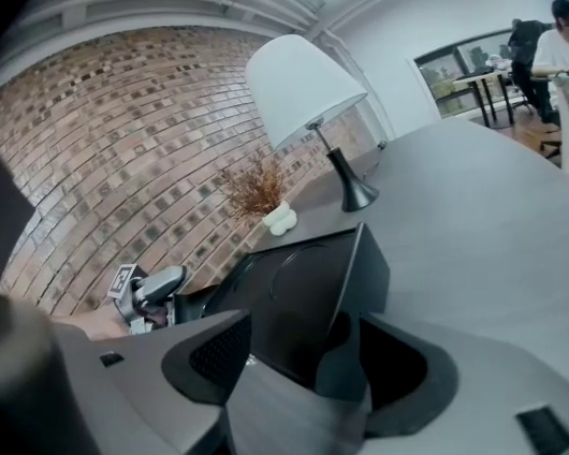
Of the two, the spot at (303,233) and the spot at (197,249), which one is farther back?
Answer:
the spot at (197,249)
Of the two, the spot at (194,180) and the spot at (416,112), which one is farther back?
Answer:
the spot at (416,112)
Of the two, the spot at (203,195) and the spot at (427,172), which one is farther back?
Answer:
the spot at (203,195)
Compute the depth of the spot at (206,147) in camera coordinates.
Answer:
27.6 in
